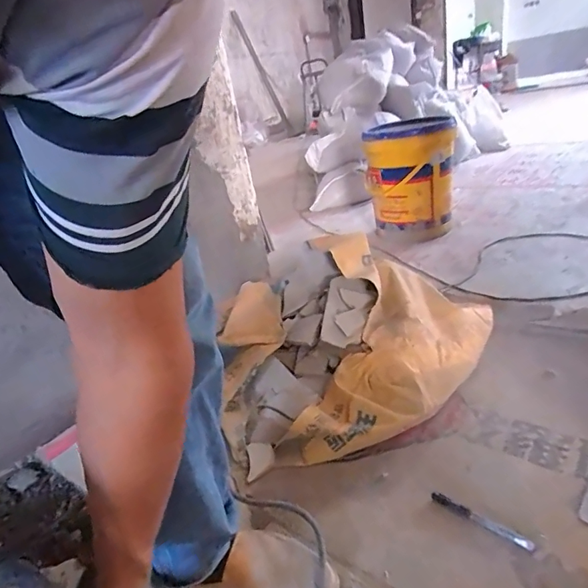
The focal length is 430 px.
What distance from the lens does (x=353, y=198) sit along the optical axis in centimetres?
208.9

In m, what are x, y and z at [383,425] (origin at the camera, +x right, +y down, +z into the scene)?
(0.143, 0.209, 0.683)

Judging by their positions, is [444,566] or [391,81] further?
[391,81]

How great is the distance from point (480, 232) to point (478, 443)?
1.25 metres

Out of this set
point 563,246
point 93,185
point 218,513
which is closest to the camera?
point 93,185

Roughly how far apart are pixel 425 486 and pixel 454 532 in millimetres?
74

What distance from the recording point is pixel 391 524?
565 mm

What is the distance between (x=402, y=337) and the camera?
0.74m

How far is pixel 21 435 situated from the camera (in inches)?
31.77

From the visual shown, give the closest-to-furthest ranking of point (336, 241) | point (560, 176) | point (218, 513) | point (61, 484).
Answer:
point (218, 513)
point (61, 484)
point (336, 241)
point (560, 176)

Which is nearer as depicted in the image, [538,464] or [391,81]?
[538,464]

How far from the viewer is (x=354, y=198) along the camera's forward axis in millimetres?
2089

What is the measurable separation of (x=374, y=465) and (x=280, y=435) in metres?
0.16

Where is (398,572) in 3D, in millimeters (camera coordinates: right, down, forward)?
(124, 331, 509)

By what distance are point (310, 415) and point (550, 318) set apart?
0.61 meters

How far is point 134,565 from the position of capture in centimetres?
34.6

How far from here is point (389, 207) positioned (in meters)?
1.50

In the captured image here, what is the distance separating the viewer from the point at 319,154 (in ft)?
7.31

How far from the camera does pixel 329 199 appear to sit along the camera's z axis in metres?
2.11

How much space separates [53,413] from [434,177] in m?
1.34

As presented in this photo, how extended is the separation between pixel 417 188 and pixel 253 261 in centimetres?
63.0

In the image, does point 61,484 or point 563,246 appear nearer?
point 61,484

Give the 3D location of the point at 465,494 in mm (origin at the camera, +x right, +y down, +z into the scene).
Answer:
(236, 277, 592)
